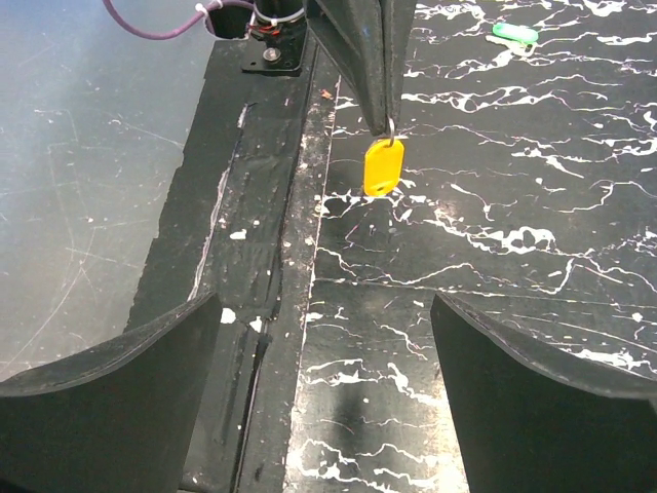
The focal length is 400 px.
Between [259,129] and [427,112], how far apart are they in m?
0.18

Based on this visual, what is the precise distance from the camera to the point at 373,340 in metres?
0.32

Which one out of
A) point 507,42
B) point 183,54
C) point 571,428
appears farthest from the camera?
point 183,54

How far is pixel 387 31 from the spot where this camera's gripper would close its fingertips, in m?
0.13

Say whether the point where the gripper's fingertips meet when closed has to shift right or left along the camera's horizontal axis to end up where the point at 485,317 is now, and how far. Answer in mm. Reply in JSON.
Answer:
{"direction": "right", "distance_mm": 47}

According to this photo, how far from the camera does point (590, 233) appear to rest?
0.34 m

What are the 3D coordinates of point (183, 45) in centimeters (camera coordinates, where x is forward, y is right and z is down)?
(49.0, -17.9, -25.1)

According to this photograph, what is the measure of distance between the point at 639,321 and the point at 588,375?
300 millimetres

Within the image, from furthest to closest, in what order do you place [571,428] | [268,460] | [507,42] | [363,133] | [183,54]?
1. [183,54]
2. [507,42]
3. [363,133]
4. [268,460]
5. [571,428]

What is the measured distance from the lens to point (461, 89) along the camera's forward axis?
1.371 ft

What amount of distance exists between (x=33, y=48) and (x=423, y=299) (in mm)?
583

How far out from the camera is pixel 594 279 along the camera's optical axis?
0.32 m

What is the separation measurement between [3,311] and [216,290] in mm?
198

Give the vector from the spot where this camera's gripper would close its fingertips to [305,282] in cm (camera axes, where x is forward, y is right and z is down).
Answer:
(20.0, -1.9, 0.8)

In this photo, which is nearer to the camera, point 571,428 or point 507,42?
point 571,428

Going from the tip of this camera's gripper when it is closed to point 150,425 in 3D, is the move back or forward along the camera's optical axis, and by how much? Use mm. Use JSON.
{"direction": "back", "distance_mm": 57}

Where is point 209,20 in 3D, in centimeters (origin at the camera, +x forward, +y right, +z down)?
(51.0, -15.2, -29.5)

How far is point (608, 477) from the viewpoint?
60mm

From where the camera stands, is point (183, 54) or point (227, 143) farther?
point (183, 54)

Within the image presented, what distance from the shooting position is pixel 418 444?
285 mm

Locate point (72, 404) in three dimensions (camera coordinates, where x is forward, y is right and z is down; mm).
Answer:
(64, -41, 25)

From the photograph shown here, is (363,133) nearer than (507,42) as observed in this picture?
Yes

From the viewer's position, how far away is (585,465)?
0.06 m

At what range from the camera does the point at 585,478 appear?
64mm

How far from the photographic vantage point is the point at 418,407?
0.29 m

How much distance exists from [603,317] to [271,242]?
0.913ft

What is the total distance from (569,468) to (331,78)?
1.467 ft
